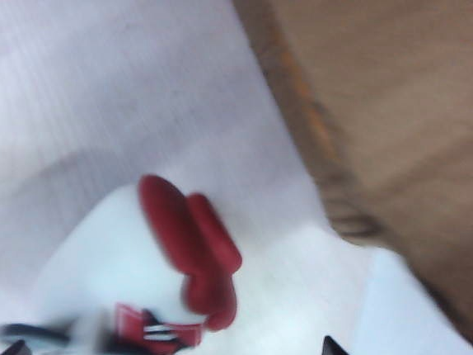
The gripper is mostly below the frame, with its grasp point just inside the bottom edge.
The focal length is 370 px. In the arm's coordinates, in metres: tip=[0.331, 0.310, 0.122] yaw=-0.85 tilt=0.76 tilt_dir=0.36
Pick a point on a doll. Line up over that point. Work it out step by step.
Doll: at (139, 281)
Going straight down, the gripper lands at: (162, 326)
Error right in the picture ~ -0.008 m
Error up in the picture ~ 0.014 m
Picture right, in the arm's axes = (cos(yaw), sin(yaw)) = (cos(-0.85), sin(-0.85)) = (0.660, -0.751)
Picture up, in the arm's axes = (-sin(yaw), cos(yaw)) = (0.751, 0.660)
Move = error right * picture right + error up * picture up = -0.008 * (0.660, -0.751) + 0.014 * (0.751, 0.660) = (0.005, 0.015) m
Target = tip + move = (0.331, 0.310) + (0.005, 0.015) = (0.336, 0.325) m
Length of the move = sqrt(0.005**2 + 0.015**2) = 0.016 m
Lined up to begin with (within 0.02 m)? 0.016 < 0.02, so yes
